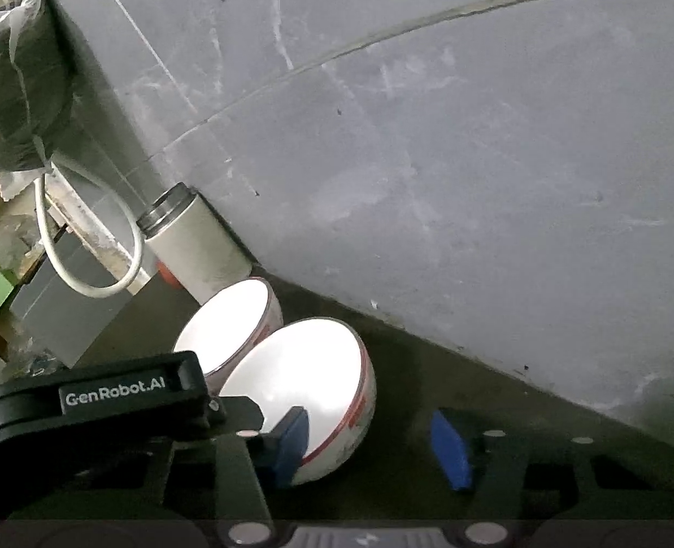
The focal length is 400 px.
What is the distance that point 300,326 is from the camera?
19.7 centimetres

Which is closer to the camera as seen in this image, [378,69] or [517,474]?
[517,474]

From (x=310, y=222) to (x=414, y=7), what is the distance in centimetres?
14.4

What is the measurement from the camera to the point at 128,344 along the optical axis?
16.83 inches

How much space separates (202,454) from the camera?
80 millimetres

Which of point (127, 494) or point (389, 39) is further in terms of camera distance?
point (389, 39)

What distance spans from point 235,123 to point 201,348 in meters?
0.14

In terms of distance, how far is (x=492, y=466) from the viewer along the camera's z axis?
0.07 meters

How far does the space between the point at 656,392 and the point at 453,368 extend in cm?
9.6

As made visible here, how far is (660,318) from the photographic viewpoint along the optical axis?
80 millimetres

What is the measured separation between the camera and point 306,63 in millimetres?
116

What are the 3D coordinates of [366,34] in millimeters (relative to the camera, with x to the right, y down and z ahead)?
(6, -62, 91)

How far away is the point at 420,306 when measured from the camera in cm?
19.0

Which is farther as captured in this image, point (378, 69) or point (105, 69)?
point (105, 69)

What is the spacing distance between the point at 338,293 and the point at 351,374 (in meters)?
0.10

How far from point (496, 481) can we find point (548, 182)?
0.224ft

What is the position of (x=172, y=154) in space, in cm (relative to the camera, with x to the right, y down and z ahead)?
(-14.1, -10.4, 31.6)

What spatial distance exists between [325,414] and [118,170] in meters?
0.64

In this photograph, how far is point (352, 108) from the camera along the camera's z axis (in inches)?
4.70

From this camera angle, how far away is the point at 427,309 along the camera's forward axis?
18.8cm

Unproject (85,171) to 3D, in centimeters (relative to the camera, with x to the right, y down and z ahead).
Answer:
(-42.8, -18.4, 57.1)

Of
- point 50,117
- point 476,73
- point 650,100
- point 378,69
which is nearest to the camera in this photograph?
point 650,100

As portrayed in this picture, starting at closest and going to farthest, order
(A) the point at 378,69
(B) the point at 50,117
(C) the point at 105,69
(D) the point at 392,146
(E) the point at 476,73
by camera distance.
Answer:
(E) the point at 476,73
(A) the point at 378,69
(D) the point at 392,146
(C) the point at 105,69
(B) the point at 50,117
